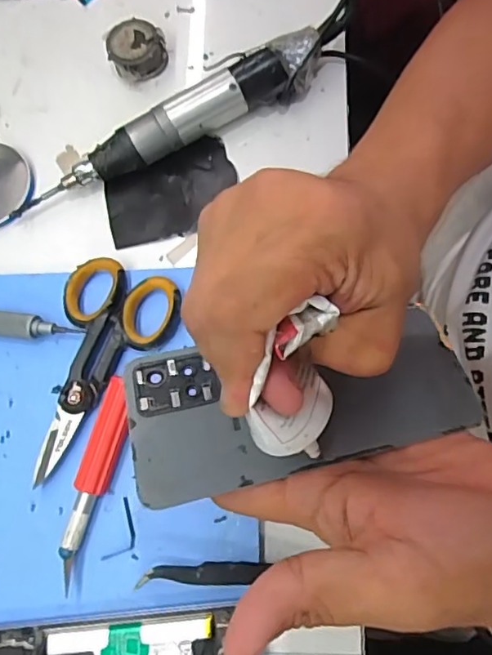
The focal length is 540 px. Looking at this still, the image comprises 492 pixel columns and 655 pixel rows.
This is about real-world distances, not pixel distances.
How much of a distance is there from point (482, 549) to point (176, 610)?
196 millimetres

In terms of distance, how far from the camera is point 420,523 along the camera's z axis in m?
0.19

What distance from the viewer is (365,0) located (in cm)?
63.0

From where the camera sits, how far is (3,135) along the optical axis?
411 millimetres

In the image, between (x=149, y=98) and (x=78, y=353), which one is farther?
(x=149, y=98)

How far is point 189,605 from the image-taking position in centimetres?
31.7

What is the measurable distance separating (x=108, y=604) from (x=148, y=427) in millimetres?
142

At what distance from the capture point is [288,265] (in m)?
0.17

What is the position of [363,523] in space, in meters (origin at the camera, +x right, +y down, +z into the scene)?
(0.044, 0.071, 0.201)

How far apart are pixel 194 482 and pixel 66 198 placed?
25.0 centimetres

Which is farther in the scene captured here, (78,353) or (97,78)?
(97,78)

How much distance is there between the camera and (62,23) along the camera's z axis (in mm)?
432

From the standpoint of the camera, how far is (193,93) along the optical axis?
362 mm

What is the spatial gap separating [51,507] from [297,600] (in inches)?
8.44

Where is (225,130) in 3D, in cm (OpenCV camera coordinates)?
(-1.3, -14.5, 38.4)

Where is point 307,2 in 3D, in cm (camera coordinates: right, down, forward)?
(5.2, -26.5, 41.4)

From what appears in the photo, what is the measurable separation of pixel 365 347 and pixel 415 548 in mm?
69

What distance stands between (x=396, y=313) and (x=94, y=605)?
251 millimetres

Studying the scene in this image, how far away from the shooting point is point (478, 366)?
0.32 metres

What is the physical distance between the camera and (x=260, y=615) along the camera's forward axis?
176 millimetres
